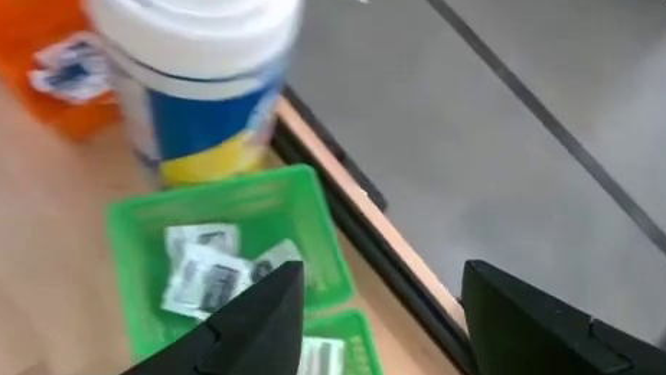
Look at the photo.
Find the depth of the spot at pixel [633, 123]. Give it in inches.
76.3 inches.
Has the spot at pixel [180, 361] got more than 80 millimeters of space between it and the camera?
No.
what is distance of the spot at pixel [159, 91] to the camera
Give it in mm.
246 millimeters.
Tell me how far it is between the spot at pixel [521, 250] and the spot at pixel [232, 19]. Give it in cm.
149.4 centimeters.
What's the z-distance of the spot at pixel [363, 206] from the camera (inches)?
16.5 inches.
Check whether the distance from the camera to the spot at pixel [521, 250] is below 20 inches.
No.
